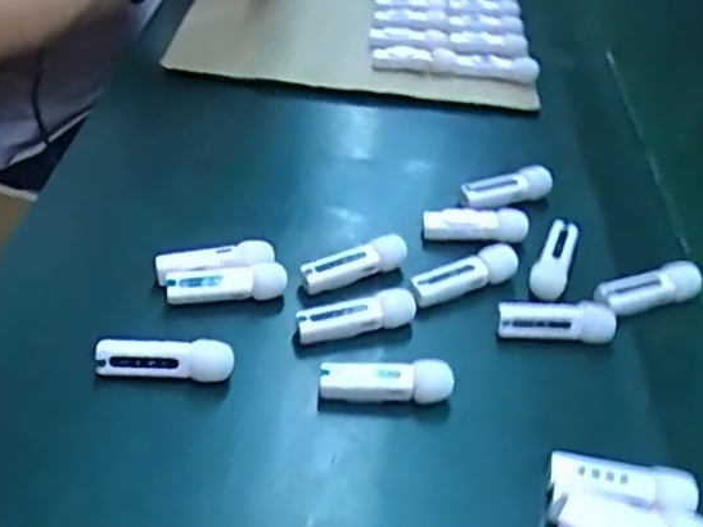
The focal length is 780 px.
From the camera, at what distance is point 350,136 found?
57.2 centimetres

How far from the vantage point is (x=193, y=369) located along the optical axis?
0.37 metres

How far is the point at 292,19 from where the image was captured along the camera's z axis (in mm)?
852

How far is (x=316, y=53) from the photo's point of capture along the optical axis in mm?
847

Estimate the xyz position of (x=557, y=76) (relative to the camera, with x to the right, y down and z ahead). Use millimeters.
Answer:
(165, -150, 624)

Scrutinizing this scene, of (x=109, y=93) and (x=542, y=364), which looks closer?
(x=542, y=364)

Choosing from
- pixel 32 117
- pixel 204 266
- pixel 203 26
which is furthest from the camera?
pixel 203 26

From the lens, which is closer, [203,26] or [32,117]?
[32,117]

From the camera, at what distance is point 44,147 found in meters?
0.70

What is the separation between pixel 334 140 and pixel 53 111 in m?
0.28

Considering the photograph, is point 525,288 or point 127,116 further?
point 127,116

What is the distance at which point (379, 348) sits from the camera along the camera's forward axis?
41.6 centimetres

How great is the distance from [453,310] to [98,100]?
379mm

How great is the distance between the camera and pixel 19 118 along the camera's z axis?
687mm

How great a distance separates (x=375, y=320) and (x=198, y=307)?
0.10 meters

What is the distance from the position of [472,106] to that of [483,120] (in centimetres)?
1.4

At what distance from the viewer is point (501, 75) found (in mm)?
628

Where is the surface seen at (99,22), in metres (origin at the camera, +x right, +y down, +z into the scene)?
(-0.204, -0.195, 0.628)

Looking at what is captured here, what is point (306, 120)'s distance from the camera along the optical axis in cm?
57.9

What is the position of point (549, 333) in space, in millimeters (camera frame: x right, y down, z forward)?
(107, 38, 419)

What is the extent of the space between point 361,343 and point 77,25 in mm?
401

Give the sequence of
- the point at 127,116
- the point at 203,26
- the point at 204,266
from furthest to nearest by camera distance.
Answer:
1. the point at 203,26
2. the point at 127,116
3. the point at 204,266

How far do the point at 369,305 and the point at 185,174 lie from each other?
0.24 metres
